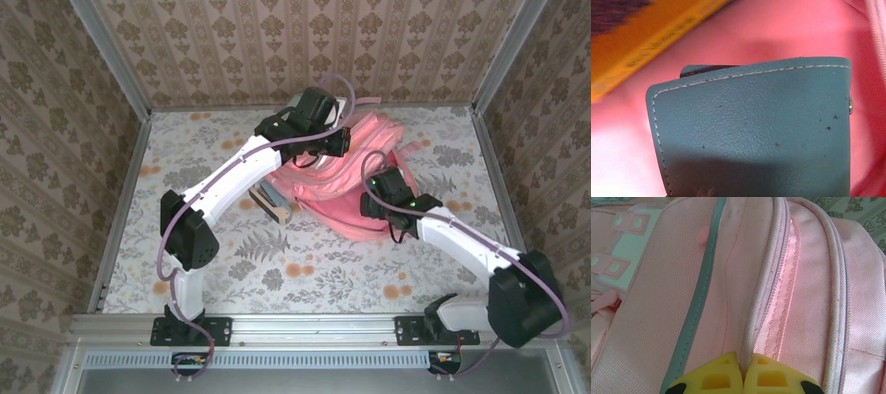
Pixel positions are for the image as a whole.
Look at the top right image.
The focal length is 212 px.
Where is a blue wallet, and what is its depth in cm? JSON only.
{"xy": [756, 135], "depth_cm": 6.4}
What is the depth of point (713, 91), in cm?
6.6
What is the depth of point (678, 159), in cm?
7.1
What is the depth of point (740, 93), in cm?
6.4
